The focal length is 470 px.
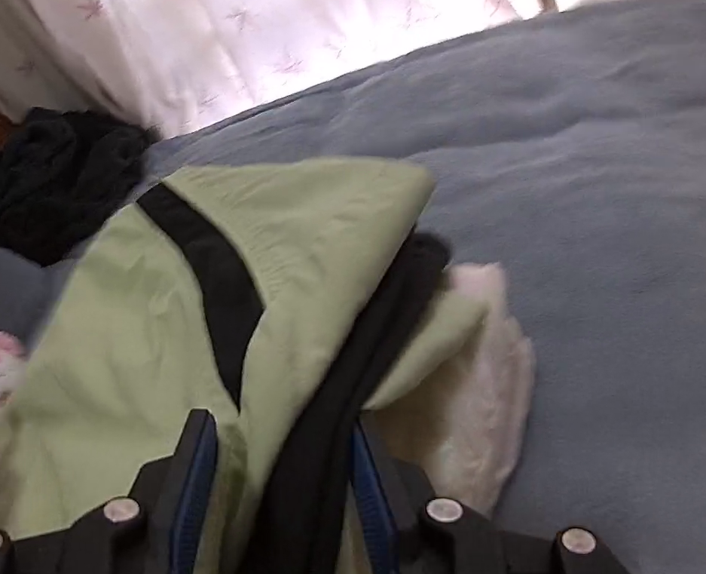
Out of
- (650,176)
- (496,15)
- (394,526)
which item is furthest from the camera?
(496,15)

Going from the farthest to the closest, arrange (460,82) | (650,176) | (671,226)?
1. (460,82)
2. (650,176)
3. (671,226)

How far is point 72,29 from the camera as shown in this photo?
784 millimetres

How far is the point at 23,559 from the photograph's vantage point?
0.054m

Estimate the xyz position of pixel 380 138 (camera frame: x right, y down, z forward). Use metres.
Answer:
(0.040, -0.192, 0.578)

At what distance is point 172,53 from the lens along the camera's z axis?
87.1 centimetres

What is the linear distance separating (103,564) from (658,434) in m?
0.280

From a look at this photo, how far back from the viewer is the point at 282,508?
0.106 m

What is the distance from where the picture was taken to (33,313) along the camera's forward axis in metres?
0.643

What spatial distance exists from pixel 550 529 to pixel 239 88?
979mm

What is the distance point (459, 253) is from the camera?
1.237 ft

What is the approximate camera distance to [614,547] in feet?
0.626

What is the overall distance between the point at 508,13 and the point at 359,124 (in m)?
0.418

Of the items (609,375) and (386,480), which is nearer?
(386,480)

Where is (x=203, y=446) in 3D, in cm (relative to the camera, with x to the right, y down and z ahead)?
(-3.4, 3.7, 9.9)

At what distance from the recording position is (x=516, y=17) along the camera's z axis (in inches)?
28.73

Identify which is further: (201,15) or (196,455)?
(201,15)

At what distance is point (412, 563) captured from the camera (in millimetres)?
69

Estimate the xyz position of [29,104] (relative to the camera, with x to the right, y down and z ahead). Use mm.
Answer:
(-849, -510, 943)

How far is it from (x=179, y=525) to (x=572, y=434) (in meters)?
0.244

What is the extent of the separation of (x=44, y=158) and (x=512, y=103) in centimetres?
92.4

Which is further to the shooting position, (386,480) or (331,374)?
(331,374)

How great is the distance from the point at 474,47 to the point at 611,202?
0.460 metres
